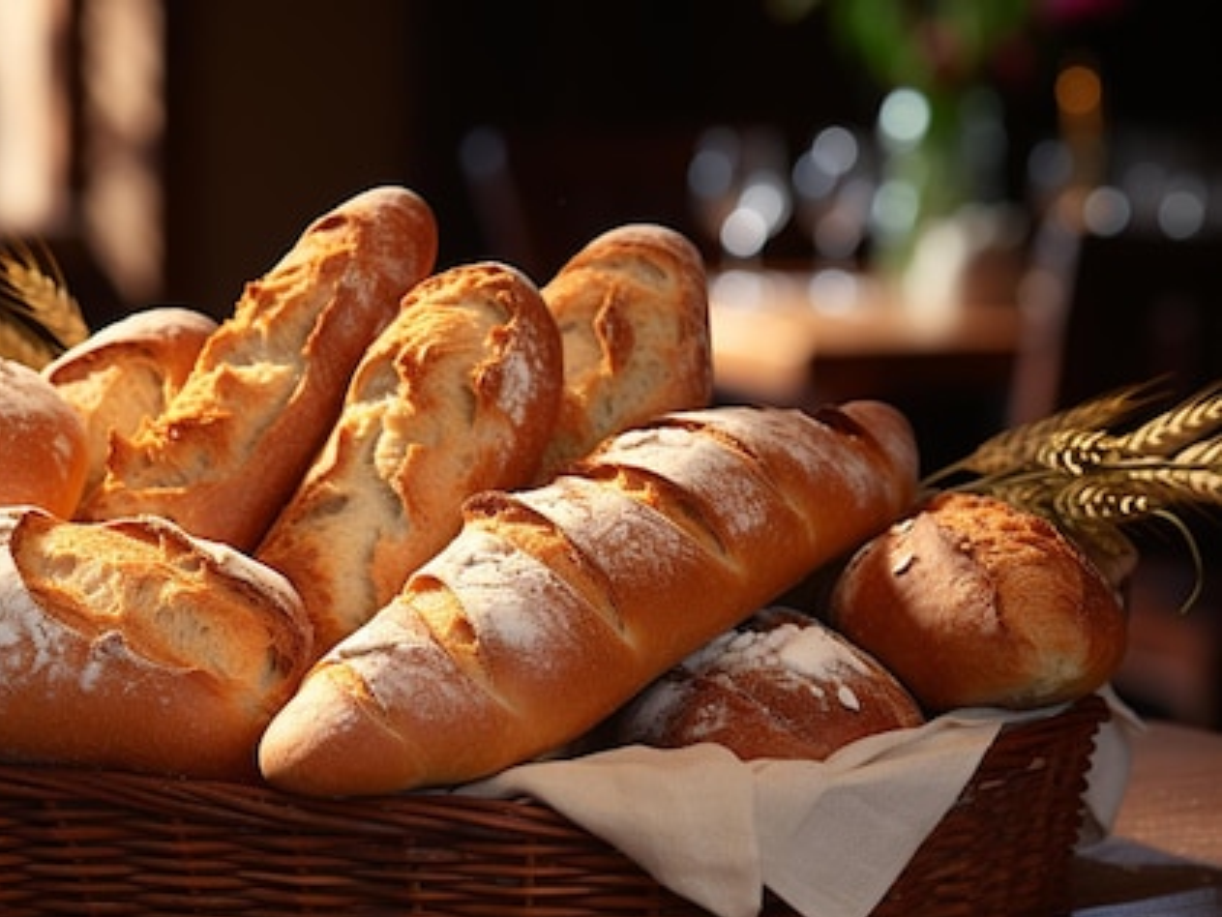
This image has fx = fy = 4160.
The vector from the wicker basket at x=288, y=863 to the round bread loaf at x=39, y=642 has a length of 0.12 m.
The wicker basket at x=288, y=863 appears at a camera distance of 1.46 m.
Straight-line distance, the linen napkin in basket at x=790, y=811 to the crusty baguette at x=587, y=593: 0.11 m.
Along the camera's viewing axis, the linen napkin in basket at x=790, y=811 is 1.46 m out.
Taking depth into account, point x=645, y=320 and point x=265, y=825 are 0.33 m apart.
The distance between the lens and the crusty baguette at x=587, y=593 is 1.49 m.
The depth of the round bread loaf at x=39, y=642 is 1.47 m.
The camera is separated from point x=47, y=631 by 1.47 m.
